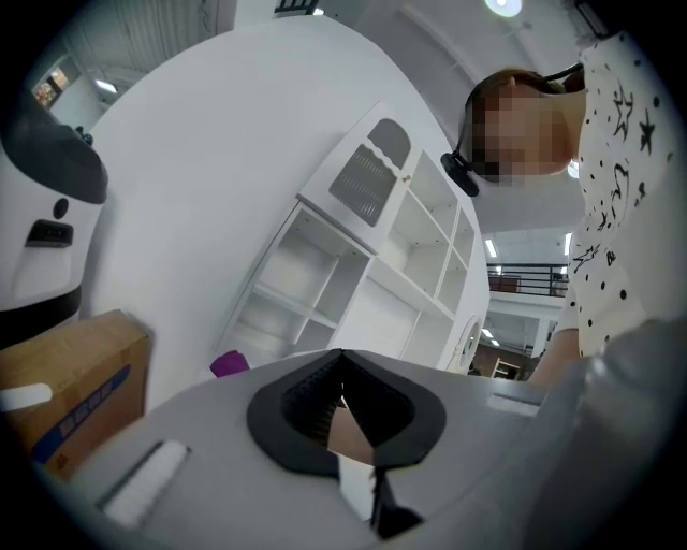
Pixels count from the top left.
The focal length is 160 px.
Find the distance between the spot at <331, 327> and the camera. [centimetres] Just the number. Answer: 44.6
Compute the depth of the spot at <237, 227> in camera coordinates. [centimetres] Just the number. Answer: 51.0
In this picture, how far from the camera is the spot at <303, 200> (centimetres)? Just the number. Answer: 38.7
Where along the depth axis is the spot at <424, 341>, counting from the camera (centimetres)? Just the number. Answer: 87.2
